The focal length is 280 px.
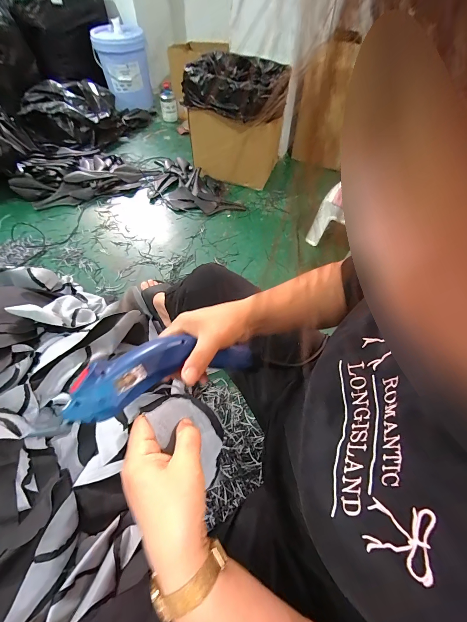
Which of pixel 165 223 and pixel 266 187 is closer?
pixel 165 223

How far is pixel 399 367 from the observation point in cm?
23.8

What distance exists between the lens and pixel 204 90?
1.06m

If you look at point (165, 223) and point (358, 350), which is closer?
point (358, 350)

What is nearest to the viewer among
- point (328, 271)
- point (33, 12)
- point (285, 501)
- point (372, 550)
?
point (372, 550)

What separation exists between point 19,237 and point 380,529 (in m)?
1.42

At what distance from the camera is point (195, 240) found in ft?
3.80

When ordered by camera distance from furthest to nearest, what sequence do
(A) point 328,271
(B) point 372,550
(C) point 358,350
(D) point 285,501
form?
1. (A) point 328,271
2. (D) point 285,501
3. (C) point 358,350
4. (B) point 372,550

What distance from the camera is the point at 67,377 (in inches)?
26.73

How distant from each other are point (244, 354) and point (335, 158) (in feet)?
4.46

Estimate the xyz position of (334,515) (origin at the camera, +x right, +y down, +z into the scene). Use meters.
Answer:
(0.075, 0.152, 0.209)

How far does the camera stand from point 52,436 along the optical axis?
63.0 centimetres

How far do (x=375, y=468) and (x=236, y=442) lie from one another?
0.58 metres

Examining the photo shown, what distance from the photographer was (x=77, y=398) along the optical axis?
0.826ft

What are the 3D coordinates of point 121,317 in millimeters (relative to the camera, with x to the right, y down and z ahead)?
(-325, 17, 817)

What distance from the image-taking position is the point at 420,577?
15.6 cm

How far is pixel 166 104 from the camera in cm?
160.9

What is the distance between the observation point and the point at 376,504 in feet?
0.63

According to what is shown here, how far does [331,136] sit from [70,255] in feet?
4.21

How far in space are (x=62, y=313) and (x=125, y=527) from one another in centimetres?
55.0

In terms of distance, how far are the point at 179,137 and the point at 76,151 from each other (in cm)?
54.0

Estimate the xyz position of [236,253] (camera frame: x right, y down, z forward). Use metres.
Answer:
(0.013, -0.227, 1.120)

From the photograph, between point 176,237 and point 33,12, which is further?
point 33,12
